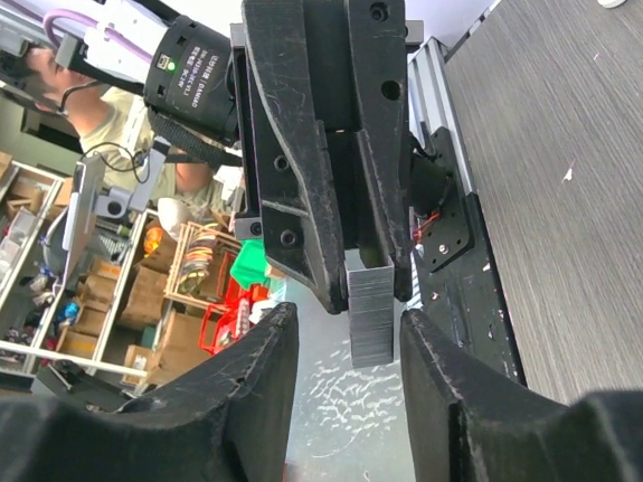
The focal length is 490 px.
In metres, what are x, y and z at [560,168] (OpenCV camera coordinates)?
(0.222, -0.068, 0.434)

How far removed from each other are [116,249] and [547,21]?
154.46 inches

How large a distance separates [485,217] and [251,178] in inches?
13.97

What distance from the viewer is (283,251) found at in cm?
19.8

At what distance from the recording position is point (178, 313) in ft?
11.157

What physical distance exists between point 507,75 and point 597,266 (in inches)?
11.33

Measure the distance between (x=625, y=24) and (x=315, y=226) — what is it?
1.443 ft

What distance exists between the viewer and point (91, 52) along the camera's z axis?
42.6 cm

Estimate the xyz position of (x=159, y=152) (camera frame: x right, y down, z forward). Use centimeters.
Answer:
(-27.3, -14.9, 84.6)

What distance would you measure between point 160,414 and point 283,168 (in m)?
0.139

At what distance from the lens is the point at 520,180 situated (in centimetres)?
47.5

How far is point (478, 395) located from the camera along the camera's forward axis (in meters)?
0.075

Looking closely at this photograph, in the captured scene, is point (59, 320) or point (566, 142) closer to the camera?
point (566, 142)

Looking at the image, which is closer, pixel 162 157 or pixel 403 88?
pixel 403 88

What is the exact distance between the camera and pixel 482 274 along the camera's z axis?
1.552ft

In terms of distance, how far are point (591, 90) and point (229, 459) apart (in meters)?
0.482

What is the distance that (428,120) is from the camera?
0.675 meters

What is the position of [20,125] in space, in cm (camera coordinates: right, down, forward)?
(-235.9, -90.5, 399.3)

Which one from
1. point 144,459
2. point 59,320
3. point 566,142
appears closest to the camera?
point 144,459

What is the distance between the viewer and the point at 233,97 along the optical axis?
27.0 centimetres

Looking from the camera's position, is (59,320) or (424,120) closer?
(424,120)

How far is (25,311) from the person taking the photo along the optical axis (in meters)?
3.492

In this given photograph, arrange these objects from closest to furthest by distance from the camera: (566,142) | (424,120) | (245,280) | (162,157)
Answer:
1. (566,142)
2. (424,120)
3. (162,157)
4. (245,280)
